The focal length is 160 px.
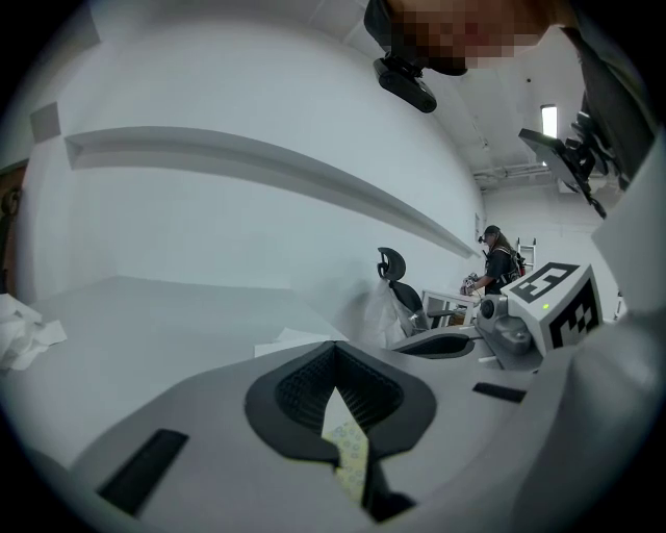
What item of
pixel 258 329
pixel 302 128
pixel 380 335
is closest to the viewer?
pixel 258 329

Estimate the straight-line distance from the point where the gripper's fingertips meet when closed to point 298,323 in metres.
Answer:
0.393

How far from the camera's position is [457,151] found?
5.810ft

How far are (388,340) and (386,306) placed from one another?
23.3 centimetres

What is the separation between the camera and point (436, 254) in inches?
68.60

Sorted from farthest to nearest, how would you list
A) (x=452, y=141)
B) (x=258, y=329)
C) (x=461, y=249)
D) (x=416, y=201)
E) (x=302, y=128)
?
(x=461, y=249)
(x=452, y=141)
(x=416, y=201)
(x=302, y=128)
(x=258, y=329)

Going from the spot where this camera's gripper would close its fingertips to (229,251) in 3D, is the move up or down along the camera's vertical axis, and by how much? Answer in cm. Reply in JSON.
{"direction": "up", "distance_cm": 13.5}

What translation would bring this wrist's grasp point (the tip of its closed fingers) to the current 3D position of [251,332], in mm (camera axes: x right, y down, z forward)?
(-221, 115, 249)

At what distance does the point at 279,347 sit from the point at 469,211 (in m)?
3.180

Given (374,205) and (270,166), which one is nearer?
(270,166)

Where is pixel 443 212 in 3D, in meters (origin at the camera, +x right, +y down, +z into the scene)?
(1.232, -0.614, 1.501)

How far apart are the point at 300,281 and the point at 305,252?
0.579 feet

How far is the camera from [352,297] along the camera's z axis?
3.708ft

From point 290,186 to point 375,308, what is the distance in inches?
33.15

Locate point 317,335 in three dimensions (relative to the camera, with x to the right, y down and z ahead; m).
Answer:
(-0.044, 0.186, 0.405)

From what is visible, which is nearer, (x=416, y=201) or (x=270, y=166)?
(x=270, y=166)

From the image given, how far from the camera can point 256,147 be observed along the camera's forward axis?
2.019 feet

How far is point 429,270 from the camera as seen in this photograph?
1.678 m

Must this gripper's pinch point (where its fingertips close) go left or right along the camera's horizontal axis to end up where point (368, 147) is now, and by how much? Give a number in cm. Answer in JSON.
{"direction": "right", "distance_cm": 22.6}

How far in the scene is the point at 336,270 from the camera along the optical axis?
3.400ft

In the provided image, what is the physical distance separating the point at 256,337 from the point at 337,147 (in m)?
0.996

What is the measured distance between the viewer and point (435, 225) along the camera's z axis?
1.481 meters

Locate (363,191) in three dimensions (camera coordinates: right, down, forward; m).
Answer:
(0.210, -0.542, 1.036)

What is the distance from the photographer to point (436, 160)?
1.388 m

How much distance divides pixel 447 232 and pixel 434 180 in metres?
0.647

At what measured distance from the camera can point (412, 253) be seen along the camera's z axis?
1.460m

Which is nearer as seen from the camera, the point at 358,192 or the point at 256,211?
the point at 256,211
